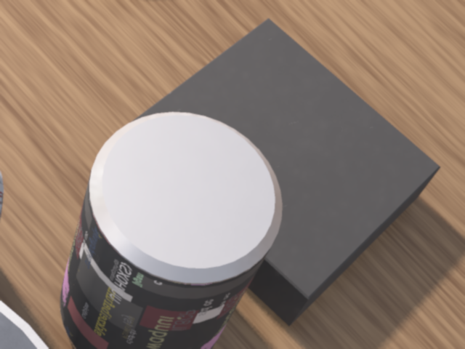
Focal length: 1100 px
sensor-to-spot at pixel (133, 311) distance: 423 millimeters
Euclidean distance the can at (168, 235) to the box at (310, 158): 147 millimeters
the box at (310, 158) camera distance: 530 millimeters
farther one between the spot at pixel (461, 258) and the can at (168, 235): The spot at pixel (461, 258)
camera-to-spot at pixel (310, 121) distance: 542 millimeters
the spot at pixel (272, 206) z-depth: 417 millimeters
